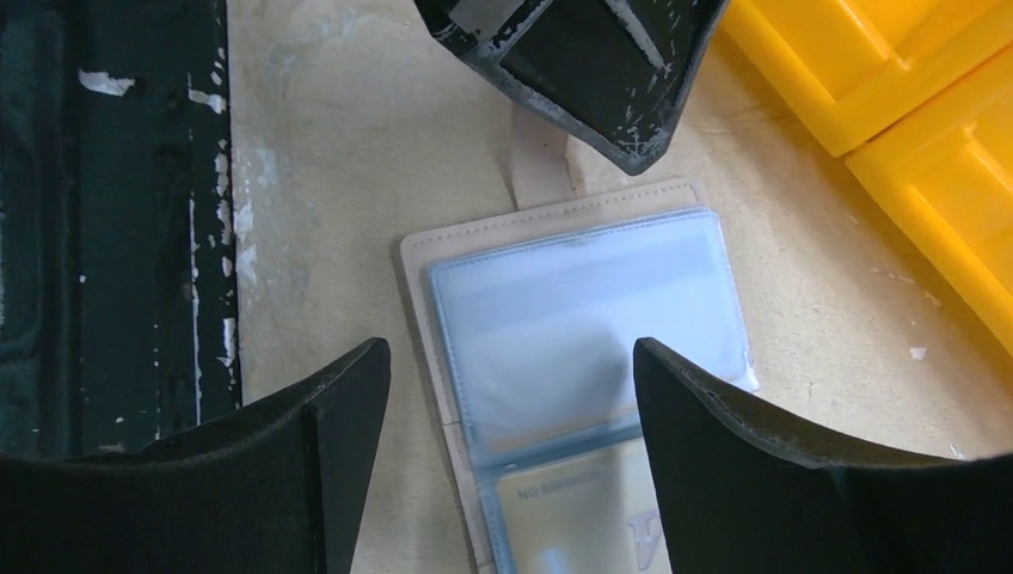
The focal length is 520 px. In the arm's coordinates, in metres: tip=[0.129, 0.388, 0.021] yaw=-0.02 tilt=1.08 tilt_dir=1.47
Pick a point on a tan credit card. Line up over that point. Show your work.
Tan credit card: at (578, 502)
Where the gripper would land: (503, 352)
Error right in the image ≈ 0.024 m
Error up in the image ≈ -0.046 m
Image right, in the arm's axes = (cos(yaw), sin(yaw)) = (cos(-0.02), sin(-0.02)) = (1.000, -0.020)
Image up, in the arm's axes = (-sin(yaw), cos(yaw)) = (0.020, 1.000)
Move = error right · image right + error up · image up = 0.024 · (1.000, -0.020) + (-0.046) · (0.020, 1.000) = (0.023, -0.046) m
New position = tip + move = (0.129, 0.388) + (0.023, -0.046) = (0.152, 0.342) m
Length of the move = √(0.023² + (-0.046)²) = 0.051 m
Lined up to begin with (within 0.02 m)? 0.051 ≥ 0.02, so no
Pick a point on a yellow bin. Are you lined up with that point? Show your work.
Yellow bin: at (855, 59)
Where the gripper would land: (503, 352)
Error right in the image ≈ 0.098 m
Error up in the image ≈ 0.084 m
Image right, in the arm's axes = (cos(yaw), sin(yaw)) = (cos(-0.02), sin(-0.02)) = (1.000, -0.020)
Image up, in the arm's axes = (-sin(yaw), cos(yaw)) = (0.020, 1.000)
Move = error right · image right + error up · image up = 0.098 · (1.000, -0.020) + 0.084 · (0.020, 1.000) = (0.100, 0.082) m
New position = tip + move = (0.129, 0.388) + (0.100, 0.082) = (0.229, 0.470) m
Length of the move = √(0.100² + 0.082²) = 0.129 m
Lined up (within 0.02 m)? 0.129 ≥ 0.02, so no
